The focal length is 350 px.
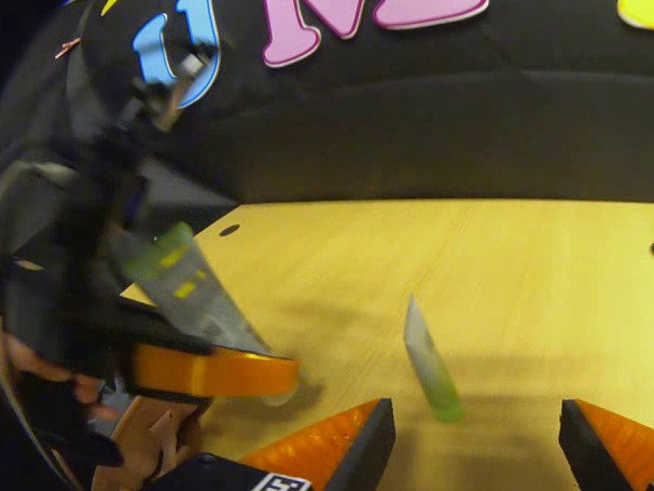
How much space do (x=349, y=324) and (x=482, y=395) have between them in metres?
0.176

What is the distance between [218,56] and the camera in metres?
0.547

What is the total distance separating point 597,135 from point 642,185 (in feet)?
0.376

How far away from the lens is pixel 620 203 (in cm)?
36.3

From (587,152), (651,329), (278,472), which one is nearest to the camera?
(278,472)

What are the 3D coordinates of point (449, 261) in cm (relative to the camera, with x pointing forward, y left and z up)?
(40.1, -14.9, -2.3)

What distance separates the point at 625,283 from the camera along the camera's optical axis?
248 mm

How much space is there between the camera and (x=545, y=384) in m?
0.208

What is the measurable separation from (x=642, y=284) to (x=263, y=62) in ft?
2.159

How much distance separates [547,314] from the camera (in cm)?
26.7

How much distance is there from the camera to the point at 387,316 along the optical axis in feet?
1.178

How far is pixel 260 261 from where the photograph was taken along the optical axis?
0.615 meters

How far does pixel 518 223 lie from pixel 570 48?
0.931 feet

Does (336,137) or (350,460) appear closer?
(350,460)

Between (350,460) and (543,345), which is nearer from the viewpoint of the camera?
(350,460)

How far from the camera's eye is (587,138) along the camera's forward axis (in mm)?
334

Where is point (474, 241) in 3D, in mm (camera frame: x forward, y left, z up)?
(419, -191, 7)

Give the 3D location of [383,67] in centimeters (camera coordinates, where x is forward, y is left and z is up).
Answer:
(42.6, -5.4, 28.2)

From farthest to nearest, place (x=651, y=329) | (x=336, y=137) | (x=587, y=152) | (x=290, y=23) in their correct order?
(x=336, y=137) > (x=290, y=23) > (x=587, y=152) > (x=651, y=329)

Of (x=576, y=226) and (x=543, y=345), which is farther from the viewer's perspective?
(x=576, y=226)

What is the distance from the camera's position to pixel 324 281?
47.5cm

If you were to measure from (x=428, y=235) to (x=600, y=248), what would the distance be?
0.780ft

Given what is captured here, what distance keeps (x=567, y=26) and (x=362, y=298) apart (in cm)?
45.2
